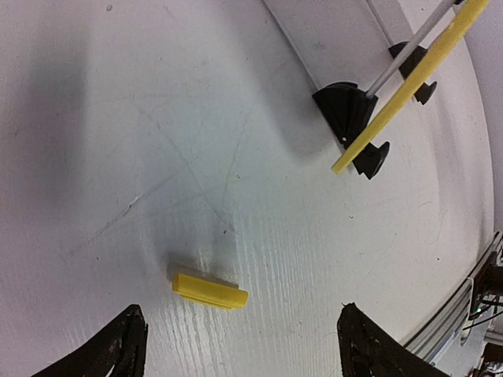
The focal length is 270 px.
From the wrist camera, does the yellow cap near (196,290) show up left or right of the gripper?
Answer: Left
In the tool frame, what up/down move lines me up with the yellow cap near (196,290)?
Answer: 2.1 centimetres down
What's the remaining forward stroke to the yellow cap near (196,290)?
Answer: 3.3 centimetres
